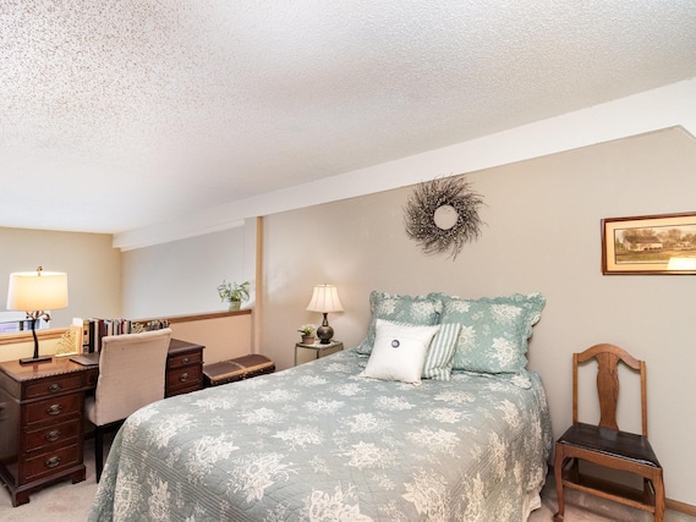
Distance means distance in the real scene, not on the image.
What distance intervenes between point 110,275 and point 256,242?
15.2 feet

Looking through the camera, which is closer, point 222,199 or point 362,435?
point 362,435

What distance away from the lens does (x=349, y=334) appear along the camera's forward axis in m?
3.61

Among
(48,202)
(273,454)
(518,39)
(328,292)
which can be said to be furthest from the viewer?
(48,202)

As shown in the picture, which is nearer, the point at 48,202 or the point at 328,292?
the point at 328,292

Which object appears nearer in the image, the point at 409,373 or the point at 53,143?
the point at 409,373

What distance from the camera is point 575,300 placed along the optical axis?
243 centimetres

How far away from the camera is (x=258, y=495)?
115 cm

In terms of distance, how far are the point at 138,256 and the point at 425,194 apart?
6141 millimetres

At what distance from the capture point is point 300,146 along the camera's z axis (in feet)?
9.75

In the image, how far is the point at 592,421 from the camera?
2.34 metres

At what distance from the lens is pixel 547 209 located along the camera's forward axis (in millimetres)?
2547

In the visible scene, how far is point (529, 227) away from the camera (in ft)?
8.59

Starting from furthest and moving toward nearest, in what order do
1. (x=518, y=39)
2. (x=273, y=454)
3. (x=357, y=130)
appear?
(x=357, y=130), (x=518, y=39), (x=273, y=454)

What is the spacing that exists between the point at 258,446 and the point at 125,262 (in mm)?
7376

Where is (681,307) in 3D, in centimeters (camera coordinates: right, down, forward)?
(187, 26, 211)

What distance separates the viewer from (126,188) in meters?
4.10

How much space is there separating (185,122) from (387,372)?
2.15 m

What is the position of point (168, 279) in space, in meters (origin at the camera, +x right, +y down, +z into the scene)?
(-3.15, 0.32, 6.26)

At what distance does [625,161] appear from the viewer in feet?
7.48

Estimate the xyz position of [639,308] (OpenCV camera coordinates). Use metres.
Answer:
(1.73, 0.28, 2.23)

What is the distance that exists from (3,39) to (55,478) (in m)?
2.48

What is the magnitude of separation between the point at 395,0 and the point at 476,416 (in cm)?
180
